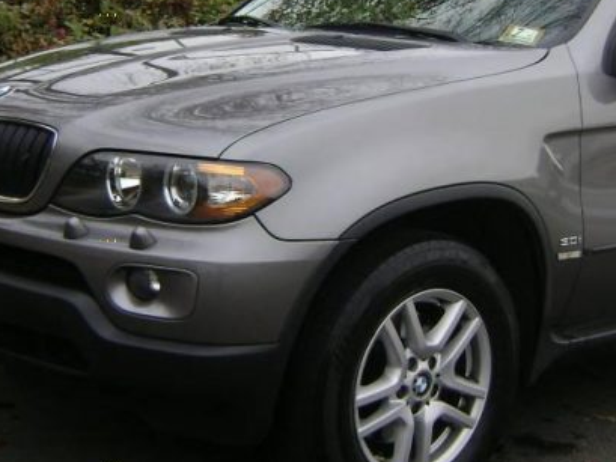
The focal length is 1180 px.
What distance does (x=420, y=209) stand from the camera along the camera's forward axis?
308 cm

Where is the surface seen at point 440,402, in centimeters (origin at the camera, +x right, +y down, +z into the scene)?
(36, 47, 323)

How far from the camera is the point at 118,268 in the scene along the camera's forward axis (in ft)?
9.33

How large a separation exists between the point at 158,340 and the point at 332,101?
75 cm

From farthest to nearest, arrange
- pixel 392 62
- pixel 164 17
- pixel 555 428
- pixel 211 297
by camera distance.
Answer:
pixel 164 17
pixel 555 428
pixel 392 62
pixel 211 297

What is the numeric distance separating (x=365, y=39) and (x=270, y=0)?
0.93 metres

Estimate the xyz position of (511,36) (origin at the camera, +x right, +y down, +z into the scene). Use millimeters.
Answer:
(631, -604, 3603)

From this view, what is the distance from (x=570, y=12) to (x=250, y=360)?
1622mm

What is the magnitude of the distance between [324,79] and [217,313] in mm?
781

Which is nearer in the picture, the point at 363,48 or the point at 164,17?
the point at 363,48

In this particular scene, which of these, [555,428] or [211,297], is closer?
[211,297]

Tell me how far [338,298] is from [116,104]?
777 millimetres

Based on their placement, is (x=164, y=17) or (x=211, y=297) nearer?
(x=211, y=297)

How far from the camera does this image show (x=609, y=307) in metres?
3.66

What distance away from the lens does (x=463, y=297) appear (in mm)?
3195

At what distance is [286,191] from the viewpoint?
112 inches

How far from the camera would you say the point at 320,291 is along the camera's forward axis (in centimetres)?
294

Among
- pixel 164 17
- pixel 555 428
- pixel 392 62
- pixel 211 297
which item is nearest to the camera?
pixel 211 297

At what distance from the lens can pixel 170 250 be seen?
2803 mm

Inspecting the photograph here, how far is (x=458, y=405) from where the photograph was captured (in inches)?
131

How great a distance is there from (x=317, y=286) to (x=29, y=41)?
6041 mm

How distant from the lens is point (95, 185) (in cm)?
295

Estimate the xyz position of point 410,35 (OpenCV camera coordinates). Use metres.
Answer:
(0.33, -0.64, 3.78)
